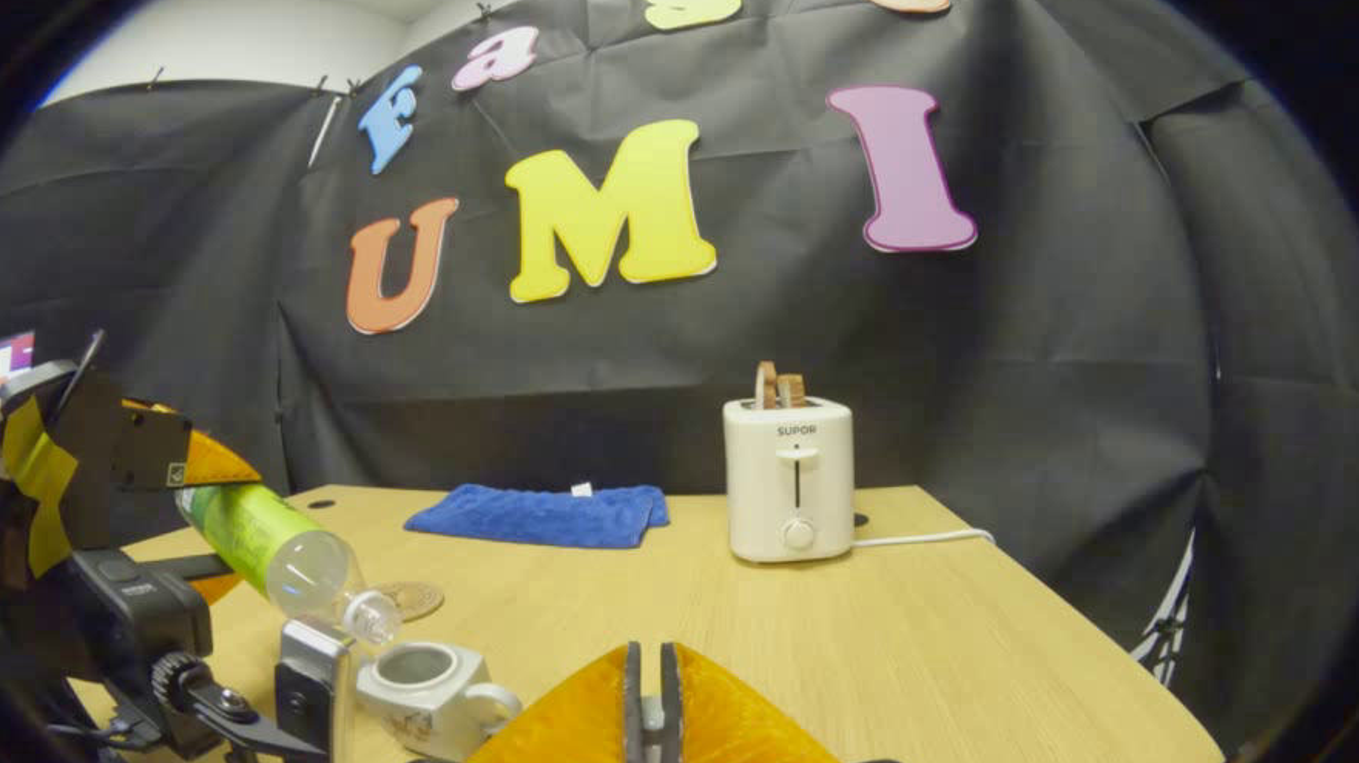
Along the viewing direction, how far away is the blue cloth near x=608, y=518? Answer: 59.7 cm
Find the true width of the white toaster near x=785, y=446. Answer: 11.6 cm
